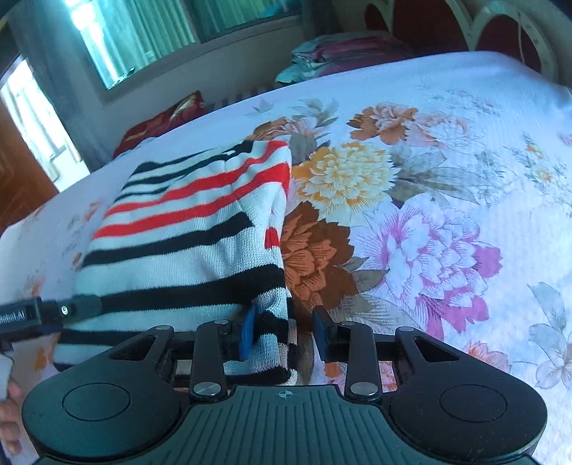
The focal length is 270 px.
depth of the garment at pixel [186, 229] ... 206 mm
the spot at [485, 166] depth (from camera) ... 206 mm
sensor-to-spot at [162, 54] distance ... 1439 mm
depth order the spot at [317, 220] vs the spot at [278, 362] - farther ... the spot at [317, 220]
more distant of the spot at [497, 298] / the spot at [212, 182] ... the spot at [212, 182]
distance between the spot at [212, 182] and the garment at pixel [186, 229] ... 56 mm
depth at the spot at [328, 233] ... 213 mm
